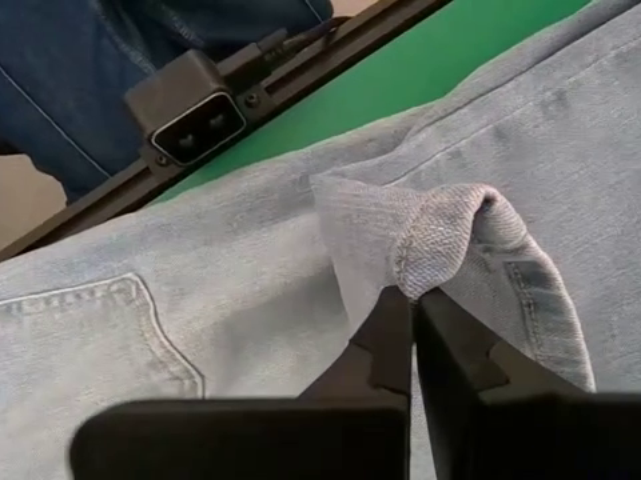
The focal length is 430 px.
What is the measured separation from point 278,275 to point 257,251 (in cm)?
1.6

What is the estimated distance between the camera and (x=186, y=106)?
20.2cm

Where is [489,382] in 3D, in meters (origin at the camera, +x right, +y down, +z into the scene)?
(0.024, 0.020, 0.058)

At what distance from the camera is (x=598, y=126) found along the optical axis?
203mm

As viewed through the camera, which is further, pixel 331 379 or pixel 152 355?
pixel 152 355

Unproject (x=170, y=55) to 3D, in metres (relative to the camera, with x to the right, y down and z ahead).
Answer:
(-0.172, -0.214, 0.515)

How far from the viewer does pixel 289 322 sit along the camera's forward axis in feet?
0.733

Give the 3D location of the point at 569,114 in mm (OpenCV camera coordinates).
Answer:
(126, -64, 205)

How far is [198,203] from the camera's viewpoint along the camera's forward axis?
0.225 m

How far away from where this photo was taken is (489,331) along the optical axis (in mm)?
75

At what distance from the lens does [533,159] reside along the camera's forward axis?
0.203m

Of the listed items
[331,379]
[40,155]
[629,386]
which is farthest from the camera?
[40,155]

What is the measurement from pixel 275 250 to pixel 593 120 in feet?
0.570

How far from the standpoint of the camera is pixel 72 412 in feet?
0.744

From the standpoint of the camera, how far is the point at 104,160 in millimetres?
479

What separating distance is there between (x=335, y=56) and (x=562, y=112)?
128 millimetres

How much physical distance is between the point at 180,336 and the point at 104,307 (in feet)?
0.166

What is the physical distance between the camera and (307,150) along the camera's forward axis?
0.712 ft

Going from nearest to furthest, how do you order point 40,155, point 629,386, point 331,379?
point 331,379 → point 629,386 → point 40,155

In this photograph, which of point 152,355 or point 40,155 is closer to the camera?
point 152,355

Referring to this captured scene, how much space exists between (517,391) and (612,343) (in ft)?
0.578

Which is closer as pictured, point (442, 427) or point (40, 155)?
point (442, 427)

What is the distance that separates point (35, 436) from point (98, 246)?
3.89 inches
